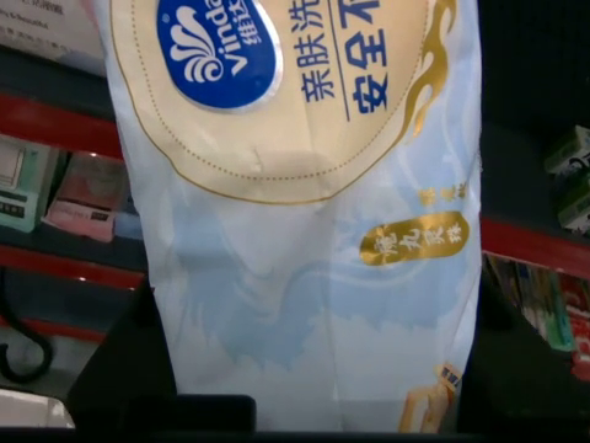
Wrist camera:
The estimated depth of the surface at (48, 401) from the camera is 88.4 centimeters.
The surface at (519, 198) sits 47.3 centimeters from the camera.
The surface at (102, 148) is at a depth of 37.0 centimeters.
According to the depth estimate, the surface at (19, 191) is 66.1 centimeters from the camera.
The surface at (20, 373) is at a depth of 98.9 centimeters.
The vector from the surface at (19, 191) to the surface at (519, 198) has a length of 73.9 centimeters.
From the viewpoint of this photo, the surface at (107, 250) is 71.3 centimeters away.
